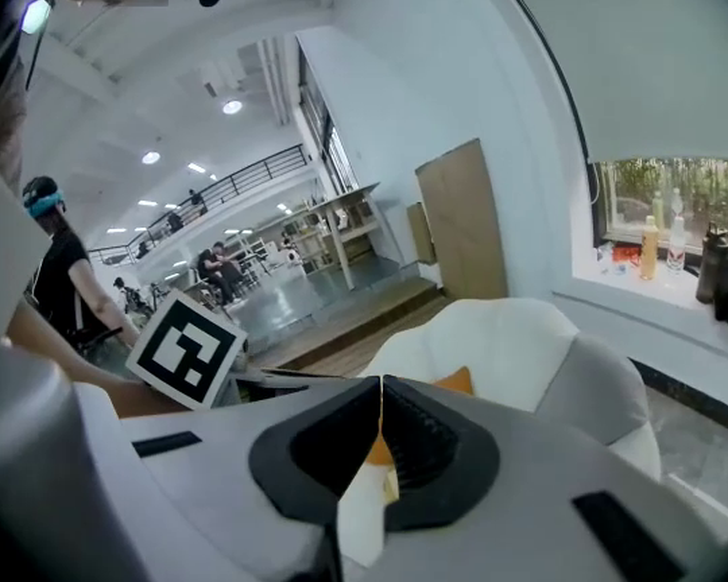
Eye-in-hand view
<question>i need the depth for the chair at pixel (519,328)</question>
<answer>0.47 m</answer>
<question>If I'm looking through this camera, how far away is the point at (330,291)?</question>
<answer>2.00 m</answer>
<question>Depth estimate for the point at (445,293), please.</question>
<answer>1.57 m</answer>
<question>Which has the larger distance to the camera, the point at (337,120) or the point at (444,322)?</question>
<answer>the point at (337,120)</answer>
